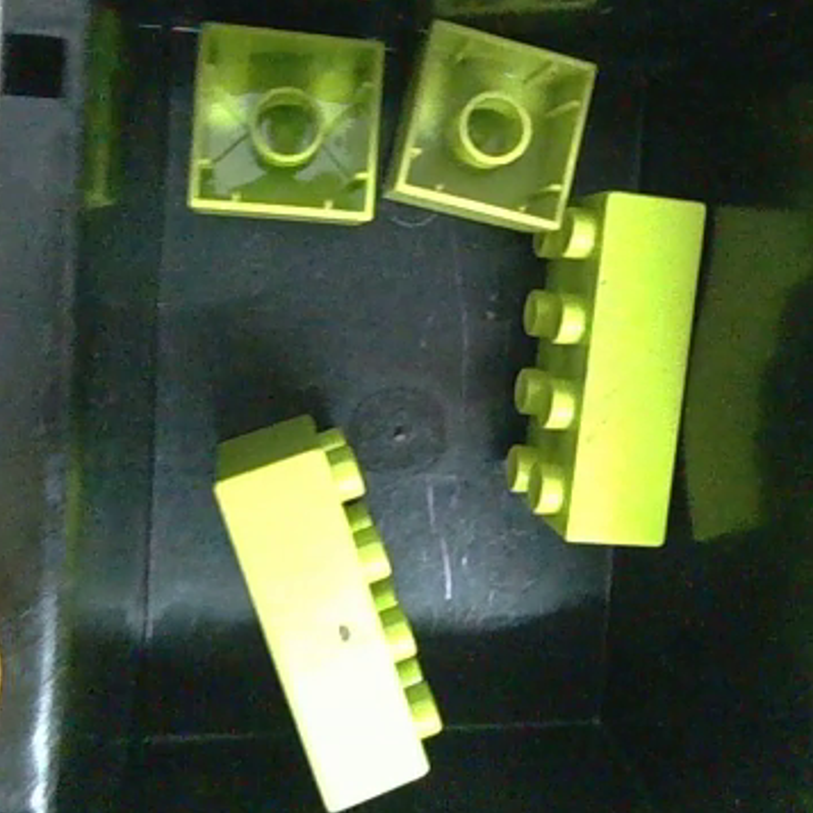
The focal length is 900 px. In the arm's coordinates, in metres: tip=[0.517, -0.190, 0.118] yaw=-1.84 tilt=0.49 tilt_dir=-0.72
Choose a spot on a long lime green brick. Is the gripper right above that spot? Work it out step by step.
Long lime green brick: at (290, 479)
Where the gripper would land: (360, 508)
Error right in the image ≈ -0.011 m
Error up in the image ≈ 0.006 m
Image right, in the arm's axes = (cos(yaw), sin(yaw)) = (cos(-1.84), sin(-1.84)) = (-0.266, -0.964)
Image up, in the arm's axes = (-sin(yaw), cos(yaw)) = (0.964, -0.266)
Move = error right × image right + error up × image up = -0.011 × (-0.266, -0.964) + 0.006 × (0.964, -0.266) = (0.009, 0.009) m
New position = tip + move = (0.517, -0.190) + (0.009, 0.009) = (0.526, -0.181) m
Length of the move = √(0.009² + 0.009²) = 0.013 m
Lined up (within 0.02 m)? 0.013 < 0.02, so yes
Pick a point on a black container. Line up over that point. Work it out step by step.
Black container: at (672, 695)
Where the gripper would land: (360, 508)
Error right in the image ≈ 0.059 m
Error up in the image ≈ -0.038 m
Image right, in the arm's axes = (cos(yaw), sin(yaw)) = (cos(-1.84), sin(-1.84)) = (-0.266, -0.964)
Image up, in the arm's axes = (-sin(yaw), cos(yaw)) = (0.964, -0.266)
Move = error right × image right + error up × image up = 0.059 × (-0.266, -0.964) + (-0.038) × (0.964, -0.266) = (-0.052, -0.047) m
New position = tip + move = (0.517, -0.190) + (-0.052, -0.047) = (0.465, -0.237) m
Length of the move = √((-0.052)² + (-0.047)²) = 0.070 m
Already lined up (within 0.02 m)? 0.070 ≥ 0.02, so no
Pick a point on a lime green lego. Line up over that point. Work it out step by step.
Lime green lego: at (490, 130)
Where the gripper would land: (360, 508)
Error right in the image ≈ 0.026 m
Error up in the image ≈ 0.068 m
Image right, in the arm's axes = (cos(yaw), sin(yaw)) = (cos(-1.84), sin(-1.84)) = (-0.266, -0.964)
Image up, in the arm's axes = (-sin(yaw), cos(yaw)) = (0.964, -0.266)
Move = error right × image right + error up × image up = 0.026 × (-0.266, -0.964) + 0.068 × (0.964, -0.266) = (0.059, -0.043) m
New position = tip + move = (0.517, -0.190) + (0.059, -0.043) = (0.576, -0.233) m
Length of the move = √(0.059² + (-0.043)²) = 0.073 m
Already lined up (within 0.02 m)? 0.073 ≥ 0.02, so no
